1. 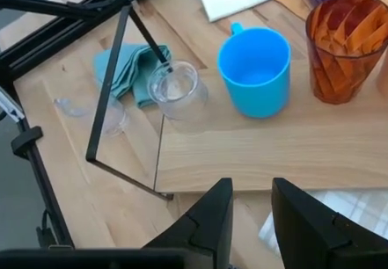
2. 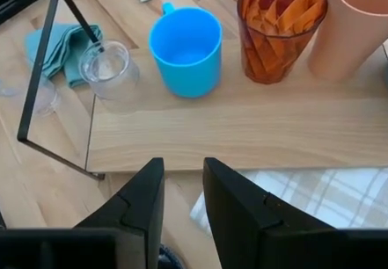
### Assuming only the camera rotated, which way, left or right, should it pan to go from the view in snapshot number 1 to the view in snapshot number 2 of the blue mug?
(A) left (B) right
B

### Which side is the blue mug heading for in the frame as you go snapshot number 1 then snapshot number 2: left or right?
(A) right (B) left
B

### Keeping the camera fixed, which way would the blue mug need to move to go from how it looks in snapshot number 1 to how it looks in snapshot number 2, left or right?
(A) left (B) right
A

